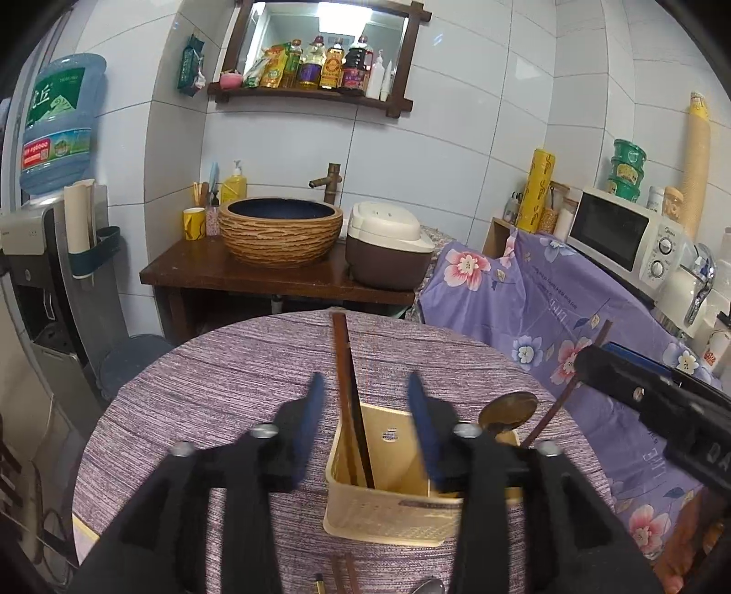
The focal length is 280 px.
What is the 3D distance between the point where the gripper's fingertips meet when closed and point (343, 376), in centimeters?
4.6

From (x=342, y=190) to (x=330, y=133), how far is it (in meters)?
0.238

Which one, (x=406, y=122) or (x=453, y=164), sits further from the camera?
(x=453, y=164)

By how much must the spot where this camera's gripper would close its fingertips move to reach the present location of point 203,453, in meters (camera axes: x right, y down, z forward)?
(-0.049, 0.010, -0.064)

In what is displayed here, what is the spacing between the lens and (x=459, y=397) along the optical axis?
427mm

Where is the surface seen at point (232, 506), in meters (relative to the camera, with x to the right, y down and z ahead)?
(-0.031, 0.047, 0.048)

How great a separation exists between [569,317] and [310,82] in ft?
3.754

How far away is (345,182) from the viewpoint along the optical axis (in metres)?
1.013

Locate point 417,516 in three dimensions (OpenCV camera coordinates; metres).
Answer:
(0.037, 0.150, 0.158)

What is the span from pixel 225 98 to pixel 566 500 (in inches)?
48.23

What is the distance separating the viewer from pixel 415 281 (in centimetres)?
74.5

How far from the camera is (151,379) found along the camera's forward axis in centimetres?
32.7

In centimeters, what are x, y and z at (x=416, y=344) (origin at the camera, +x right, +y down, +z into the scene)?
(9.8, 7.3, 53.9)

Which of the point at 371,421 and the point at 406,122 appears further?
the point at 406,122

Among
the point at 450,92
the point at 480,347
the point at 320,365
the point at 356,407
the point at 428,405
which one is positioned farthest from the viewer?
the point at 450,92

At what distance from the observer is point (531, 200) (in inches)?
36.43

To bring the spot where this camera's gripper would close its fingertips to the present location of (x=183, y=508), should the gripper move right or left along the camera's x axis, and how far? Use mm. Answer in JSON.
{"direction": "left", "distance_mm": 46}

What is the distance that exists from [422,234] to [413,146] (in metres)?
0.479

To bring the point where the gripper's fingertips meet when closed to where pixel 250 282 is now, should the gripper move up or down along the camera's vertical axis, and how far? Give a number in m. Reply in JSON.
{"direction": "up", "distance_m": 0.097}

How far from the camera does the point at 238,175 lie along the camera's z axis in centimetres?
88.1

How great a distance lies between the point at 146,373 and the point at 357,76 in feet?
3.268

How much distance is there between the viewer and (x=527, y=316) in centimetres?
88.7

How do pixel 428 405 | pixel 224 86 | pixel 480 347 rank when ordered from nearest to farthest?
pixel 428 405 → pixel 480 347 → pixel 224 86

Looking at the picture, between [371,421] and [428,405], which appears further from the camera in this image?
[371,421]

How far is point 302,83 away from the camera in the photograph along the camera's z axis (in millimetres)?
719

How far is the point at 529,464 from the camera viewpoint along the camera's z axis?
0.061 meters

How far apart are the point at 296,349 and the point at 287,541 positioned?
1.037 feet
